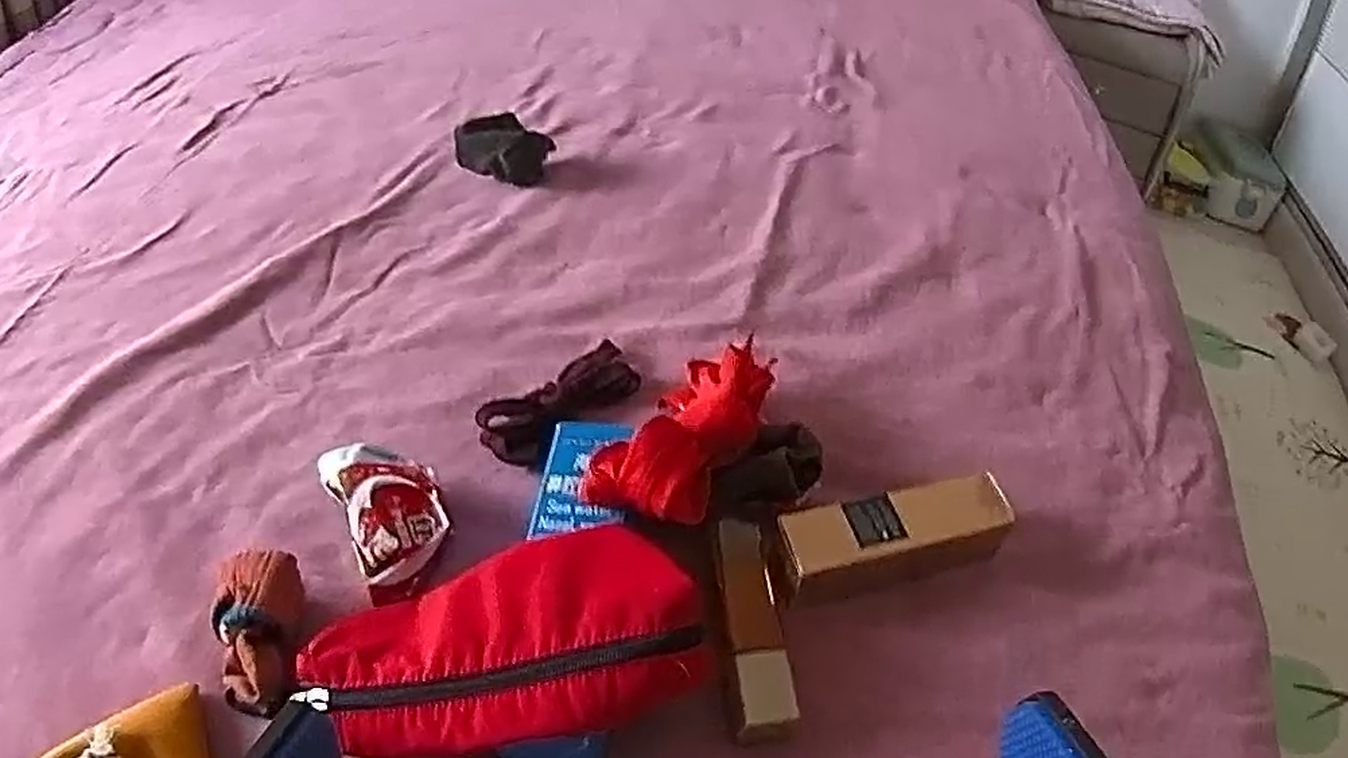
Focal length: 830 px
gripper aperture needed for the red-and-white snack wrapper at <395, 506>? 53 millimetres
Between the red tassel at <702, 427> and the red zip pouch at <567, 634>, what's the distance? 122 millimetres
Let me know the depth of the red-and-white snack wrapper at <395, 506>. 417 millimetres
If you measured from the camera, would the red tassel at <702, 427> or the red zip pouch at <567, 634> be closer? The red zip pouch
